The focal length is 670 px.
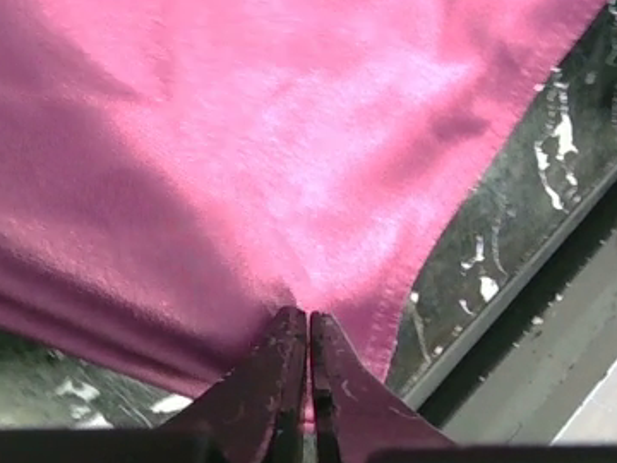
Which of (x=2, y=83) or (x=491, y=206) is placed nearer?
(x=2, y=83)

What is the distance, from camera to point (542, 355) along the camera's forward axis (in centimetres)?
29.2

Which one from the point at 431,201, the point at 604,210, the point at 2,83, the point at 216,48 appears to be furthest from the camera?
the point at 604,210

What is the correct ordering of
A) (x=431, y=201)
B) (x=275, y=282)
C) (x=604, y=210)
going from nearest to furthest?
(x=275, y=282) < (x=431, y=201) < (x=604, y=210)

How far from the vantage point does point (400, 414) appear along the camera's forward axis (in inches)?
3.43

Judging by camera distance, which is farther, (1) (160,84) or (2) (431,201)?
(2) (431,201)

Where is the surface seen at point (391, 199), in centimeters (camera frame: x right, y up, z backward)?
(2.0, 0.8, -16.1)

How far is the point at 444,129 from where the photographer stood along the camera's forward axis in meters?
0.16

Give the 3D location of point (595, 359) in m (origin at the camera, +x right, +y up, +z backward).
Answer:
(0.150, -0.067, -0.345)

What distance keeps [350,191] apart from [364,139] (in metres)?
0.01

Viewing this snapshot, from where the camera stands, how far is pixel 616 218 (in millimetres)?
291

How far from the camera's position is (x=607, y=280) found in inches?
12.13

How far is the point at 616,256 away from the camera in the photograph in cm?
30.3

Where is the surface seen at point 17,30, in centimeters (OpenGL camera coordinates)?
(-3.9, 2.7, -9.0)

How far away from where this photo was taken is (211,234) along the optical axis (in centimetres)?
12.6

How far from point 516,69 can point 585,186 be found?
94 mm

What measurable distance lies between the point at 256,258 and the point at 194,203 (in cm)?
2.1

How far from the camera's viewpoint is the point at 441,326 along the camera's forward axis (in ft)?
0.72

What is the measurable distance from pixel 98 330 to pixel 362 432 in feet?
0.19

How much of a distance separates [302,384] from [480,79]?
3.81 inches

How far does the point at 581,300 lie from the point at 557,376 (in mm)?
43

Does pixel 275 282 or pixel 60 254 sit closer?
pixel 60 254

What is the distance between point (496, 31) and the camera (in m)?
0.16
